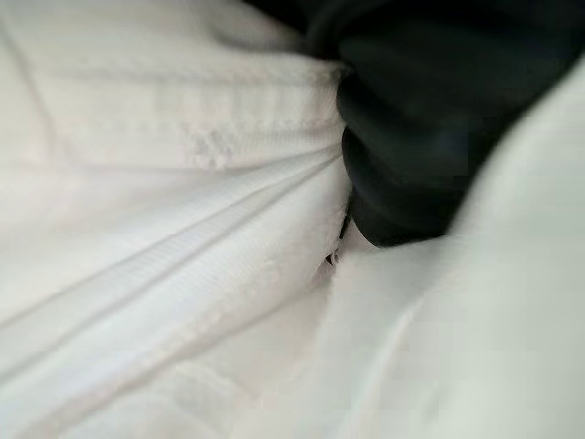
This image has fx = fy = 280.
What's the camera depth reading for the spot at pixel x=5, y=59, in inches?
3.0 inches
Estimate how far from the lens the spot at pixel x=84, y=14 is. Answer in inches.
2.9 inches
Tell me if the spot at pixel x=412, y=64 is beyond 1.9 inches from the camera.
yep
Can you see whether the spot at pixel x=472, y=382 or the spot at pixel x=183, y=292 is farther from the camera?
the spot at pixel x=183, y=292
